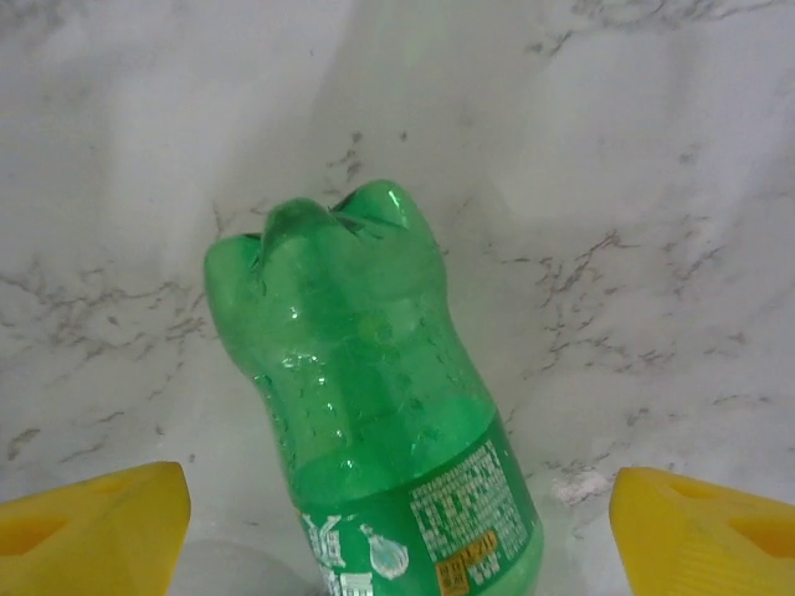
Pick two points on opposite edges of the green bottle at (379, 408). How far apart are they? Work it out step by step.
Real size ≈ 5.3 cm
Edge pixels: (279, 445), (476, 373)
Size in pixels = √((476 - 279)² + (445 - 373)²) = 210 px
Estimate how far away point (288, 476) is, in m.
0.121
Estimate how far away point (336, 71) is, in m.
0.162
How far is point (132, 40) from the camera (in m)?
0.162
